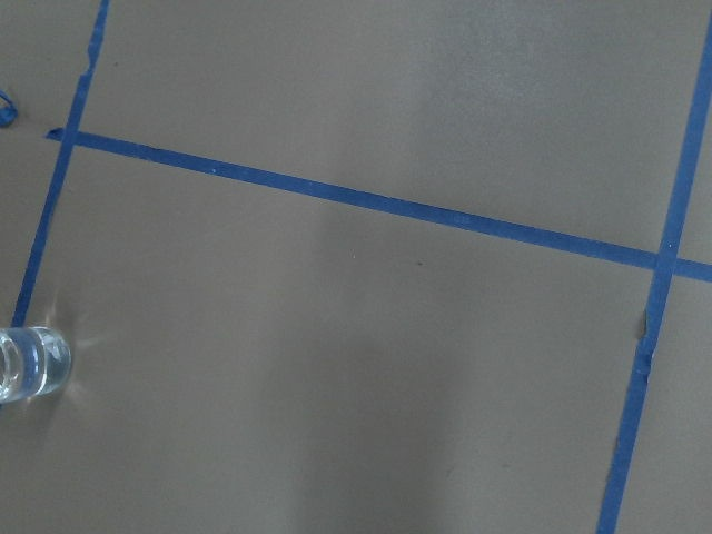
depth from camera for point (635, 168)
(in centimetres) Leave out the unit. 30.9
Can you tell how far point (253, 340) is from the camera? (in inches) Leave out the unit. 13.2
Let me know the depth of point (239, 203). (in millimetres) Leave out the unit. 344
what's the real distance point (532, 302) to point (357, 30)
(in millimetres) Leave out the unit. 209
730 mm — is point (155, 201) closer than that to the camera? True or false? true
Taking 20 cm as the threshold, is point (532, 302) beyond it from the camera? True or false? true
